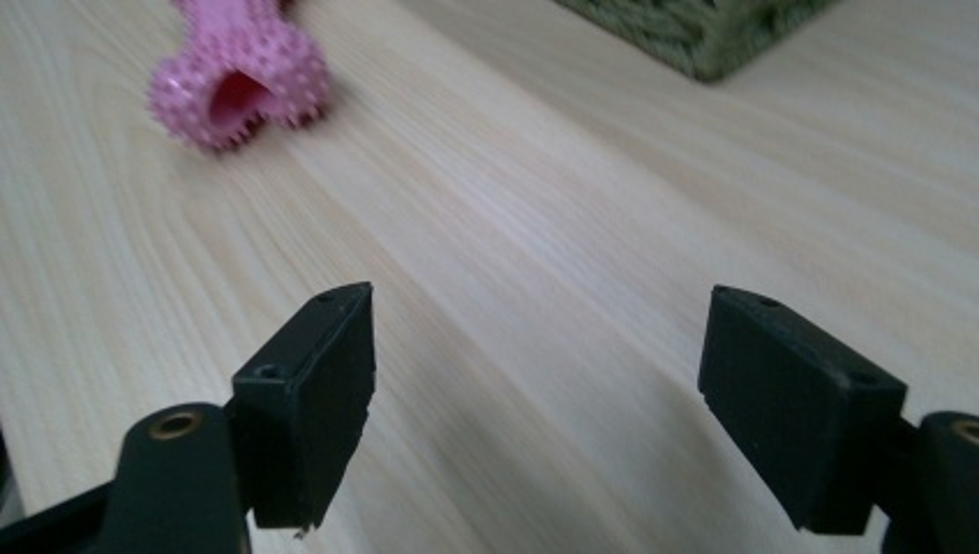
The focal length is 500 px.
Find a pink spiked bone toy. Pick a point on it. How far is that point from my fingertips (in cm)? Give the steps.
Where the fingertips would meet: pixel (528, 306), depth ≈ 11.2 cm
Pink spiked bone toy: pixel (245, 75), depth ≈ 17.1 cm
Ahead = object depth − fingertip depth = 17.1 − 11.2 = 5.9 cm
Right of the fingertips ≈ -9.2 cm
Down from the fingertips ≈ -7.6 cm
Straight-line distance = √(ahead² + right² + down²) = √(5.9² + (-9.2)² + (-7.6)²) = 13.3 cm
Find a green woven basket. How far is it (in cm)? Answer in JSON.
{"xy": [705, 35], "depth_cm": 15.1}
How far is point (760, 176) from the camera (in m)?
0.14
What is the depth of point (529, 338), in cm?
12.7
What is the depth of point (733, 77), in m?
0.16
